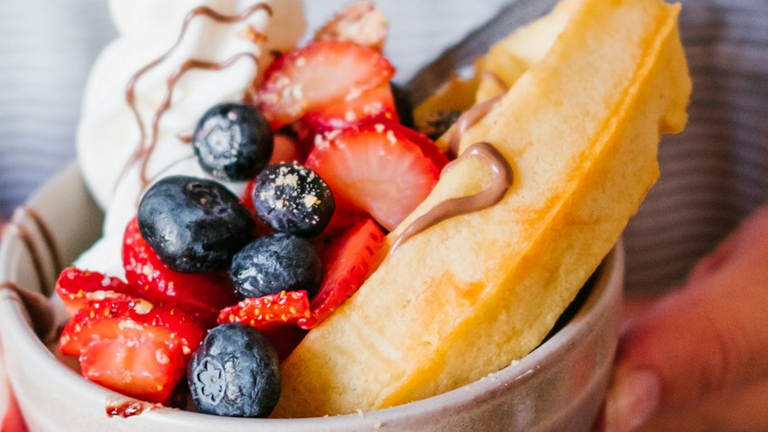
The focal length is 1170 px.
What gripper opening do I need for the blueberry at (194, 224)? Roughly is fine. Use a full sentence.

The breadth of the blueberry at (194, 224) is about 2 cm.

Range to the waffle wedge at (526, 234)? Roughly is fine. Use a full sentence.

From the look of it, the waffle wedge at (526, 234) is 21 cm from the camera.

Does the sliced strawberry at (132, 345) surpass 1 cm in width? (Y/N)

Y

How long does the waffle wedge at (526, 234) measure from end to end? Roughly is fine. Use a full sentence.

The actual length of the waffle wedge at (526, 234) is close to 10 cm.

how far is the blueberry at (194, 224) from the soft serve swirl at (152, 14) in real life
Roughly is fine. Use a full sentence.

As the crow flies, the soft serve swirl at (152, 14) to the blueberry at (194, 224) is 8 cm.

